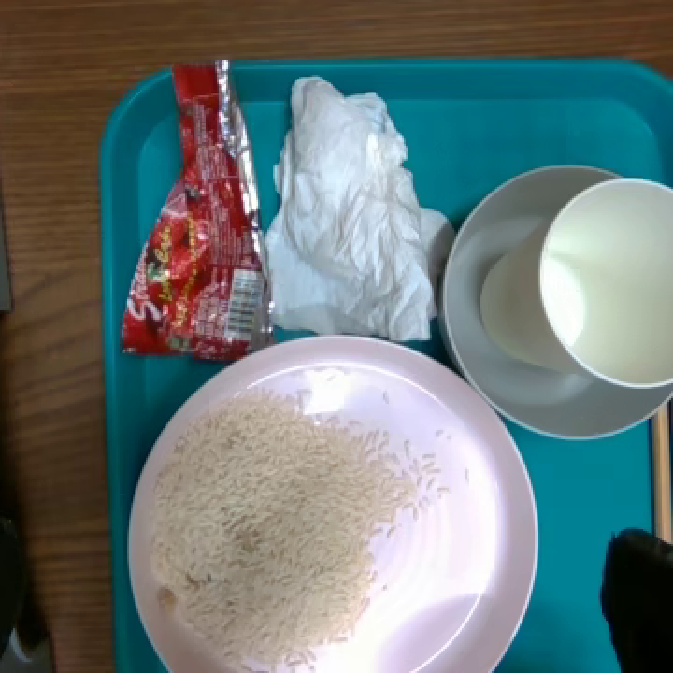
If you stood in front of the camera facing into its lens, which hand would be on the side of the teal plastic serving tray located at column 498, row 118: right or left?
left
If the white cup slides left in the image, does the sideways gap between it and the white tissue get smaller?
yes
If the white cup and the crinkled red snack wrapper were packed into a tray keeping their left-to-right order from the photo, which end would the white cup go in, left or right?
right
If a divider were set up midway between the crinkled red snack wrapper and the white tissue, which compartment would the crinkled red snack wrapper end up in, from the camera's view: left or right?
left
